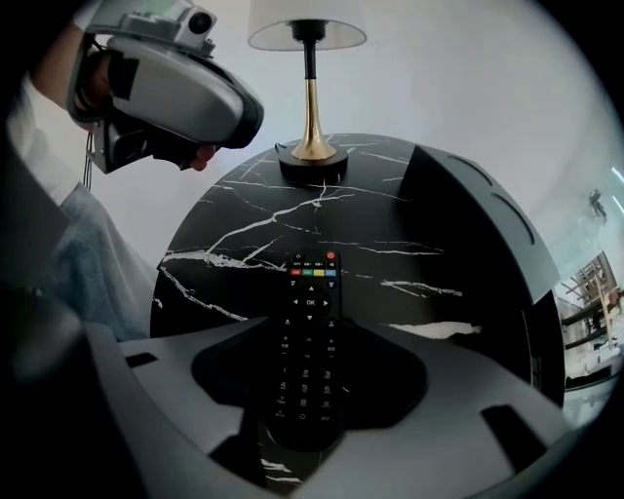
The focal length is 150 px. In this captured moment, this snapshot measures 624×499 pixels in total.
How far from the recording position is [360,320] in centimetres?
11.4

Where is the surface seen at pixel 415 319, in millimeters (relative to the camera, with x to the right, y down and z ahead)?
(91, 64, 107)

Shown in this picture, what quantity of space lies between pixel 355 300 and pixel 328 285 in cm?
3.2

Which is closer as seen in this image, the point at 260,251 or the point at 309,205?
the point at 260,251

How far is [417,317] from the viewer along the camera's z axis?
0.353 feet

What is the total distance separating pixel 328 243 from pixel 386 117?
49.0 centimetres

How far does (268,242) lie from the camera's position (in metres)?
0.163

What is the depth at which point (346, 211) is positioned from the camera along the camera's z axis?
18.4cm

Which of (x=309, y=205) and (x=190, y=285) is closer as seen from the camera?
(x=190, y=285)

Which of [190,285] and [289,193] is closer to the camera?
[190,285]

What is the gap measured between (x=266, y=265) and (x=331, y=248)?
0.070 m

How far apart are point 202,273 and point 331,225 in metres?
0.159

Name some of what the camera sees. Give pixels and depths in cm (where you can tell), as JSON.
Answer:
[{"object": "black remote control", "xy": [310, 335], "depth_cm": 9.5}, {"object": "dark container", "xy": [487, 234]}, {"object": "black marble table", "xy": [244, 225], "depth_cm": 18.0}]

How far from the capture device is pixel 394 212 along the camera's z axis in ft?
0.589

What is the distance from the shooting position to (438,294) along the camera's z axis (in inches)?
4.56

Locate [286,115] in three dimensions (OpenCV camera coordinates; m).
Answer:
(-0.081, -0.399, 0.353)

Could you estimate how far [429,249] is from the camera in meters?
0.146

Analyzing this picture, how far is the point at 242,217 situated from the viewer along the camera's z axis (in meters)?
0.189
